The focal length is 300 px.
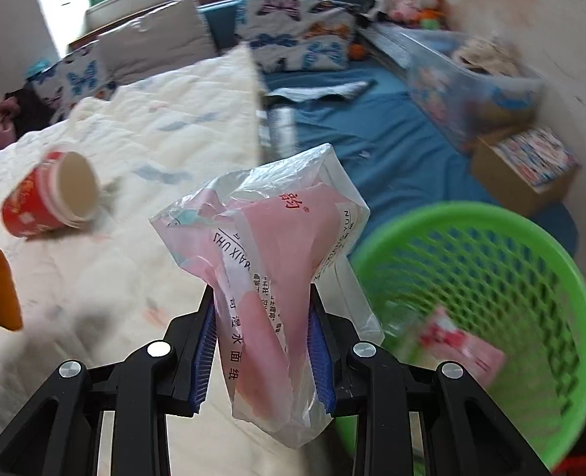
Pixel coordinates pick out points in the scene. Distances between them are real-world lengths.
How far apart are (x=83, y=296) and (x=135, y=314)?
2.41 inches

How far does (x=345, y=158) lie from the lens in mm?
767

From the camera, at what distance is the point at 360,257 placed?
0.24 meters

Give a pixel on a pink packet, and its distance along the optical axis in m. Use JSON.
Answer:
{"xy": [458, 350], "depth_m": 0.318}

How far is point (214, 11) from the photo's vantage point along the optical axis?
119.2 cm

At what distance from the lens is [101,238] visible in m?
0.24

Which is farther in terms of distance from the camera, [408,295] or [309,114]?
[309,114]

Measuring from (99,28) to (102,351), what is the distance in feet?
7.27

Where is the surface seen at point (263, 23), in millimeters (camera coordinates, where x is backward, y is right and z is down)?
(-1179, -119, -1036)

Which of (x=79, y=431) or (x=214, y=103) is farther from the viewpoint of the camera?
(x=214, y=103)

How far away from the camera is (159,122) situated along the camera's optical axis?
14.88 inches

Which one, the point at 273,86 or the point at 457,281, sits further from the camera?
the point at 273,86

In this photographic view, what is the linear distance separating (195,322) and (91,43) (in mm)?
1847

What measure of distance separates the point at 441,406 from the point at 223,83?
472 millimetres

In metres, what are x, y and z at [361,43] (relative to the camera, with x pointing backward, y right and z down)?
(-1.257, 0.376, -0.968)

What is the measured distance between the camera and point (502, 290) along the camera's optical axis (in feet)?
0.97

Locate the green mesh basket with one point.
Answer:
[550,340]

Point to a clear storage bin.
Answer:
(467, 97)

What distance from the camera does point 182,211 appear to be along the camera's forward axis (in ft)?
0.38

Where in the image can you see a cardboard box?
(526, 170)

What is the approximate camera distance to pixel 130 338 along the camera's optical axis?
7.12 inches
